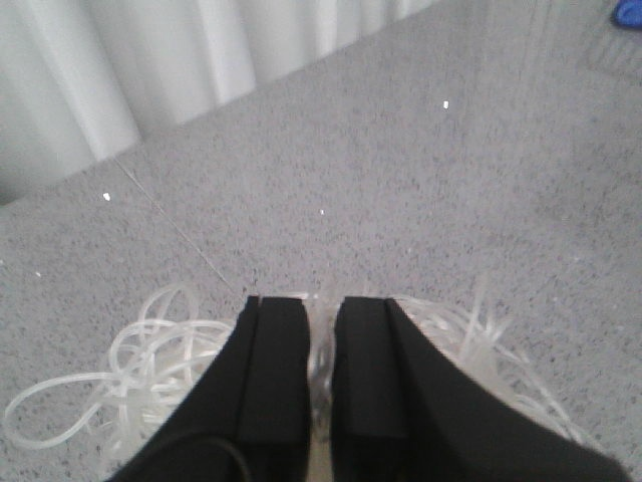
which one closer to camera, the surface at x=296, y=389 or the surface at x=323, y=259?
the surface at x=296, y=389
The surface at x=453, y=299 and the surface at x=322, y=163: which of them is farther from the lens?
the surface at x=322, y=163
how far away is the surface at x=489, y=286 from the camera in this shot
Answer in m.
roughly 0.319 m
